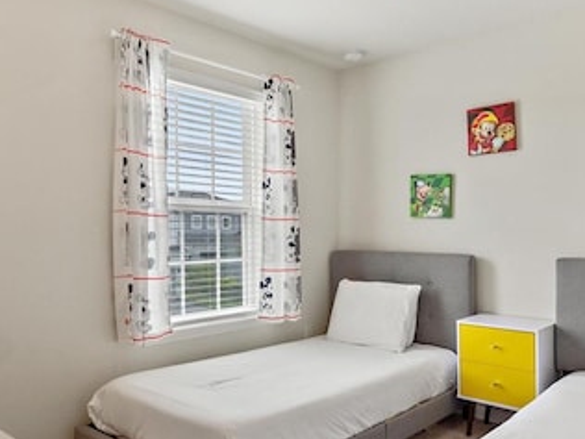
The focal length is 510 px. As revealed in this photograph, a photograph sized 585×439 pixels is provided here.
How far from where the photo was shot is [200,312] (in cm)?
324

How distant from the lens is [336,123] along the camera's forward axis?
4.15 meters

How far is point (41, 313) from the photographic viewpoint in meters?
2.48

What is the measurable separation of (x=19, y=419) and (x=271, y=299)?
1.61 meters

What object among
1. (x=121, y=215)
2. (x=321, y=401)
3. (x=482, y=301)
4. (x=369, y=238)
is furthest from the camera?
(x=369, y=238)

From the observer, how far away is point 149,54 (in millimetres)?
2823

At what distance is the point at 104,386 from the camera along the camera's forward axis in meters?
2.56

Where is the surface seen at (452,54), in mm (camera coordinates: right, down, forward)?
(1101, -1129, 3505)

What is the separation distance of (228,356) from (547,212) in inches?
83.2

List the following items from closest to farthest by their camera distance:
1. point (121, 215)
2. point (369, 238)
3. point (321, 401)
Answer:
1. point (321, 401)
2. point (121, 215)
3. point (369, 238)

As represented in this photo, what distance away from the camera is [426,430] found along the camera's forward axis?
3.09 metres

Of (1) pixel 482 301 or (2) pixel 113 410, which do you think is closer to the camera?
(2) pixel 113 410

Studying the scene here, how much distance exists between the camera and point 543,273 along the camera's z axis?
10.1ft

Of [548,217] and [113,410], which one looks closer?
[113,410]

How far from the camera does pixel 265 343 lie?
3557 mm

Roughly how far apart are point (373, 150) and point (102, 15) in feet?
6.92

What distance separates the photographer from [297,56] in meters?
3.81

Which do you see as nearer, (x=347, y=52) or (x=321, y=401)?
(x=321, y=401)

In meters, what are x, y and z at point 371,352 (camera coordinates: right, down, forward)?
(0.49, 0.84, 3.18)

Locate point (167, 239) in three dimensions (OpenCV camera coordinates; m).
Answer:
(-0.70, 0.12, 2.86)

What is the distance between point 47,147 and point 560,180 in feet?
9.36

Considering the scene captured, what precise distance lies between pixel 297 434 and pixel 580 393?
130cm

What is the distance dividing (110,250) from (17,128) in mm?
752
